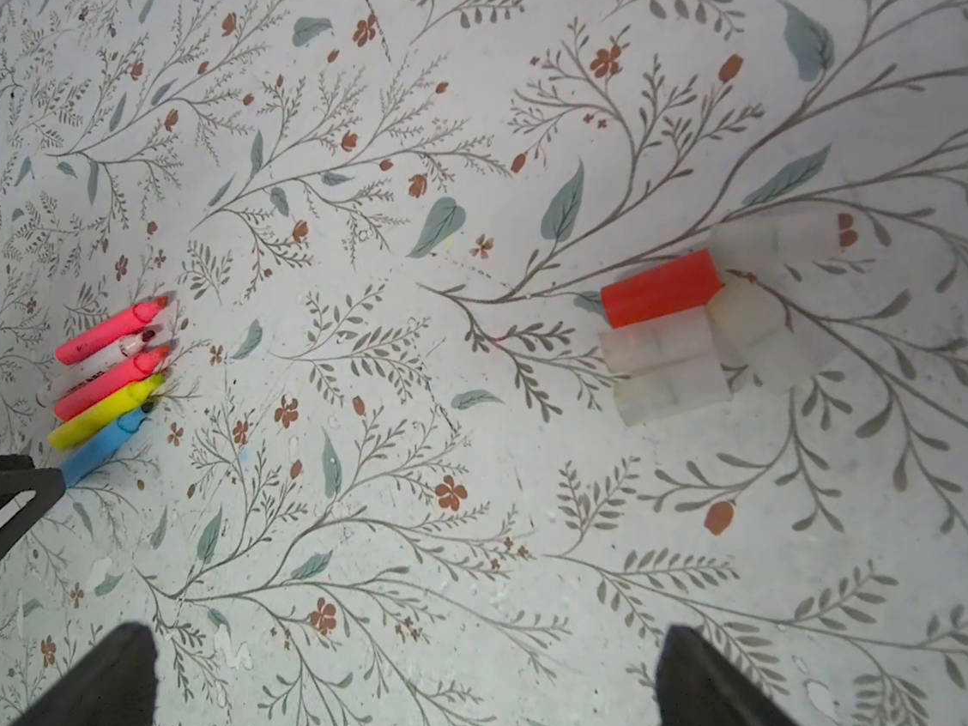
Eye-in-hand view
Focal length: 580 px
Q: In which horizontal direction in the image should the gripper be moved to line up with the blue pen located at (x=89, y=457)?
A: Left
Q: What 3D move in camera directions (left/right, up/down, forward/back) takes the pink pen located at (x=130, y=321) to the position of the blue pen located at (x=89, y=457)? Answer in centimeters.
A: 2.7 cm left, 8.4 cm down and 0.1 cm forward
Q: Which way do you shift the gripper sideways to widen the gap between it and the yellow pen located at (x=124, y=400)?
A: Right
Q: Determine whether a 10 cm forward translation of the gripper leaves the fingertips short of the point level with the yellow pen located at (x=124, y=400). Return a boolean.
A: True
